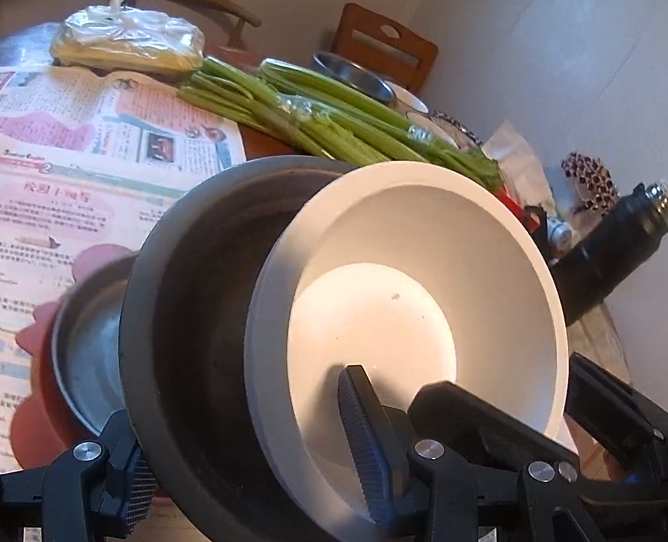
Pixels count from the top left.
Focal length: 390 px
Q: Need depth of point x=406, y=488 from the camera. In inches, please. Number only.
A: 2.9
Q: Need depth of the white bowl at x=403, y=309 from the camera. In inches, please. Number only.
A: 5.6
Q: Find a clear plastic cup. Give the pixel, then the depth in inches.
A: not visible
Q: Give a pixel on a dark grey bowl, and its distance along the optical axis in inches.
A: x=196, y=322, 3.9 inches
Q: Find a steel pan and give the pixel.
A: x=90, y=343
Q: How far does point x=235, y=230 lie from the point of view of this shot? In inches, please. Number only.
A: 4.4
